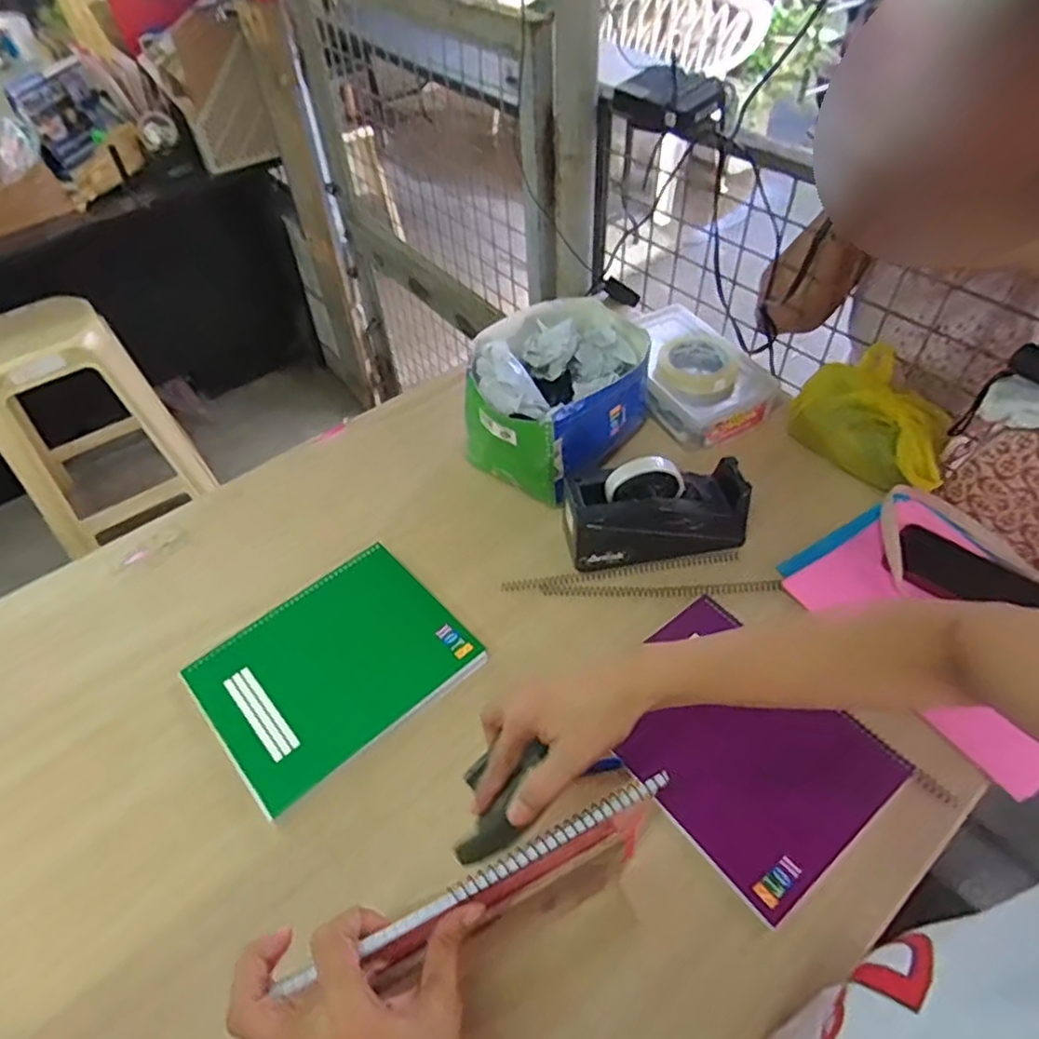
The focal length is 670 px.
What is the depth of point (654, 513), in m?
0.701
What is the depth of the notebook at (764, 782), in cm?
62.2
